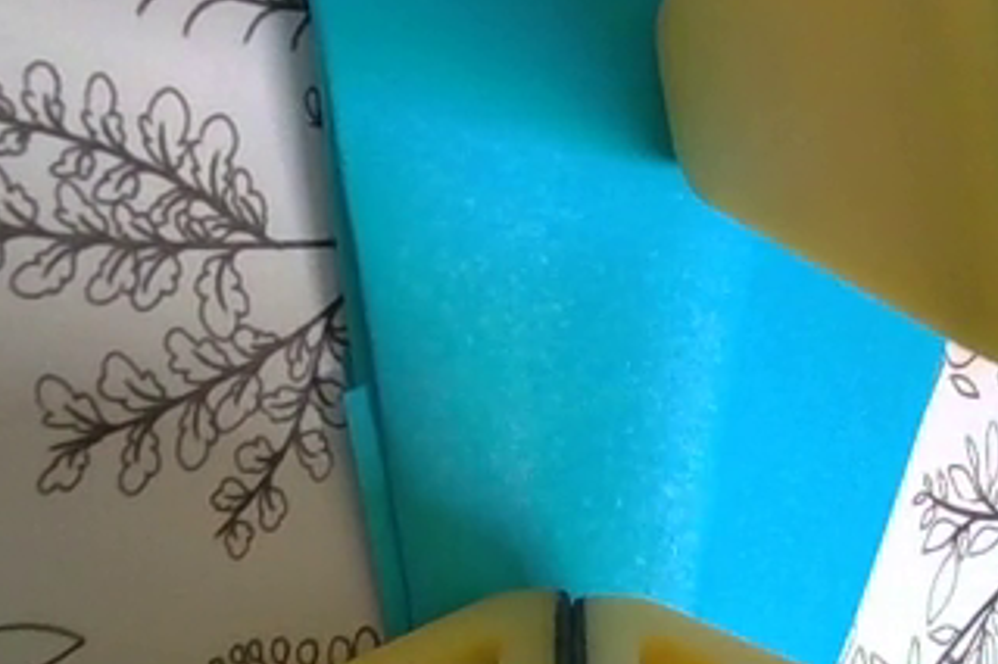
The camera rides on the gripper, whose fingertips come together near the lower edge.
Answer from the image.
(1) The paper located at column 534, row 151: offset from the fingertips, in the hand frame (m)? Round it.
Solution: Seen from the gripper's frame, the fingertips reach the paper located at column 534, row 151 by moving 0.00 m left, 0.03 m up and 0.02 m forward.
